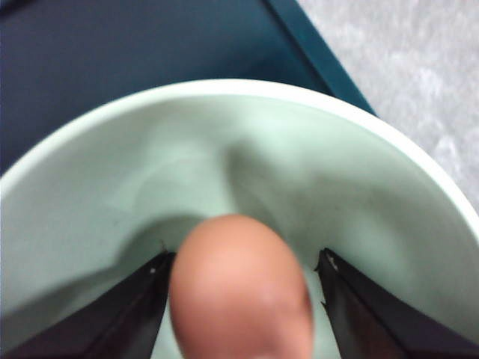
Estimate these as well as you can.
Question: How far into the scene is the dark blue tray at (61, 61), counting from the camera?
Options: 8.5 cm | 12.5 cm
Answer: 12.5 cm

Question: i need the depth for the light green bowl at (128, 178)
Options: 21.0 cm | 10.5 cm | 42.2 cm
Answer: 10.5 cm

